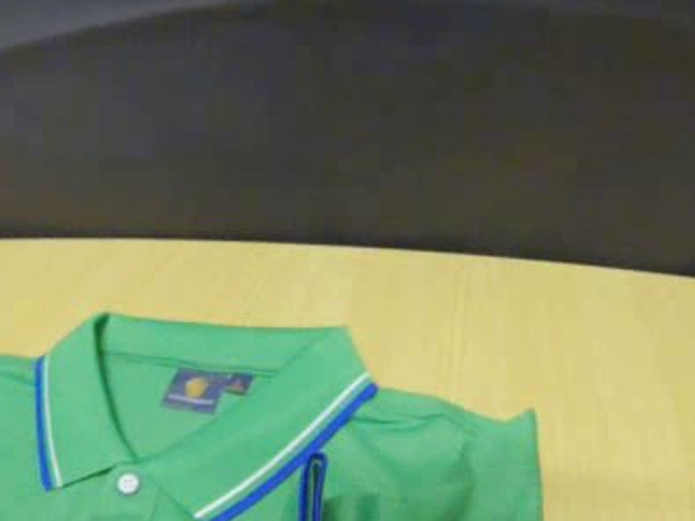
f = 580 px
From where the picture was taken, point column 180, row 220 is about 40.5 centimeters away.
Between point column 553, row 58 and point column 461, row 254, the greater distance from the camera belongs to point column 461, row 254.
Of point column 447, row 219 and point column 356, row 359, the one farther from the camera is point column 447, row 219.
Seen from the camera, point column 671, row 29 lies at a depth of 26.4 centimeters.
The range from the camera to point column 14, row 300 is 34.5 centimeters.
